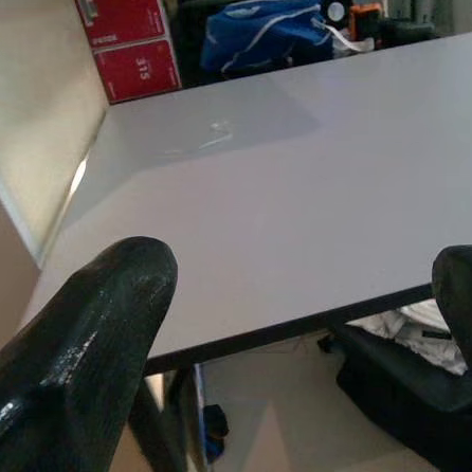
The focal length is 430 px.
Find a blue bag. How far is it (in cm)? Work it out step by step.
Location: (268, 34)
Edge pixels: (202, 46), (322, 23)
Size in pixels = sqrt((322 - 202)**2 + (46 - 23)**2) = 122 px
Actual size ~ 27.7 cm
Distance from the camera = focal length * actual size / size in pixels = 430 * 27.7 / 122 = 97.6 cm
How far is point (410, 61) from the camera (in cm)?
81.9
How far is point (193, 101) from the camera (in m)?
0.757
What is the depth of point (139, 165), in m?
0.517
